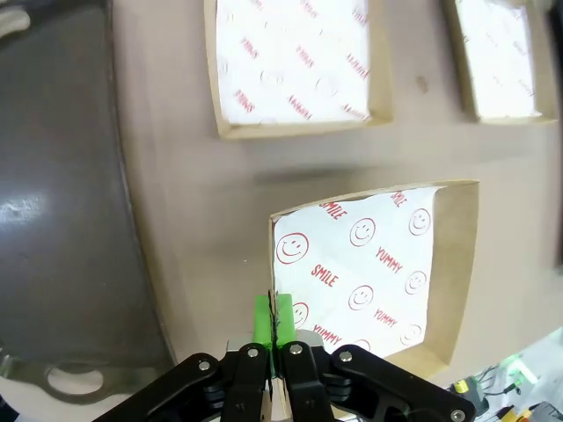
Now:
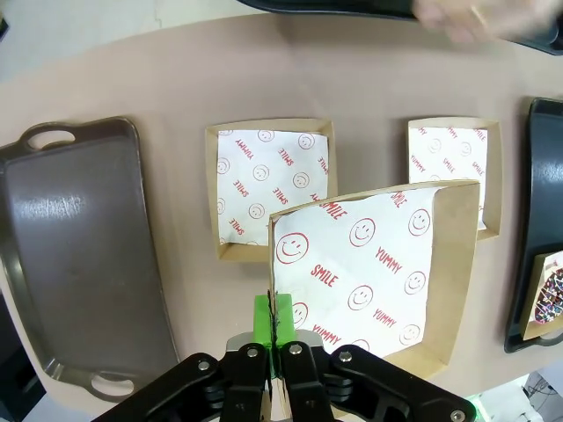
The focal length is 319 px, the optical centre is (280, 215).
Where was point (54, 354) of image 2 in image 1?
[3, 345]
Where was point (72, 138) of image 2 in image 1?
[26, 23]
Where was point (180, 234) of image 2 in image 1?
[163, 119]
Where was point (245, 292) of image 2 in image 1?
[262, 202]
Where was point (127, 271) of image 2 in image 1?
[83, 189]
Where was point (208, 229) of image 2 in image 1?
[203, 108]
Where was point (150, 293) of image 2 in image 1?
[117, 220]
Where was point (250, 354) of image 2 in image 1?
on the gripper
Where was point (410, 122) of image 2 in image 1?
out of view
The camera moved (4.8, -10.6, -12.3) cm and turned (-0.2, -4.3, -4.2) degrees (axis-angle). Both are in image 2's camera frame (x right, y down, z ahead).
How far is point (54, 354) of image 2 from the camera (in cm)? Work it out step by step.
Match in image 1: (3, 345)
Lens distortion: too large to triangulate
Depth ≈ 40.9 cm
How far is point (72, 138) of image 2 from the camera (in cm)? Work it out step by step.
Match in image 1: (26, 23)
Lens distortion: too large to triangulate
Depth ≈ 33.4 cm
